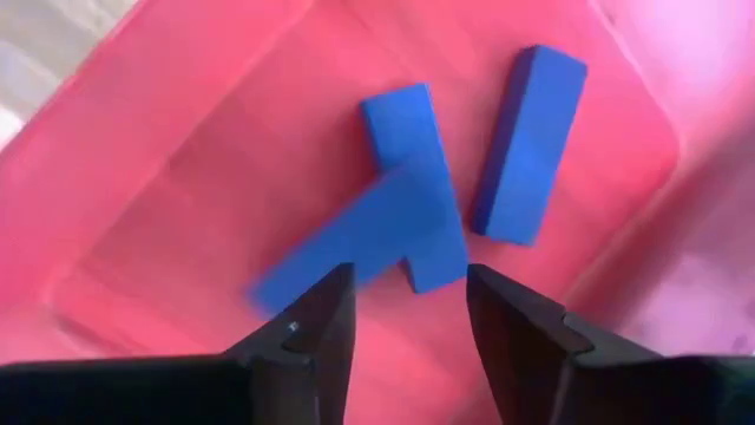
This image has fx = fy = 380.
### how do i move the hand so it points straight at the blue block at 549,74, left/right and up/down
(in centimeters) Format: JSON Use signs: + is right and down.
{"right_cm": 4.9, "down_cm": -5.4}

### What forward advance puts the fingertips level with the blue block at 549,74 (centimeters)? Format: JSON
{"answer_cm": 5.1}

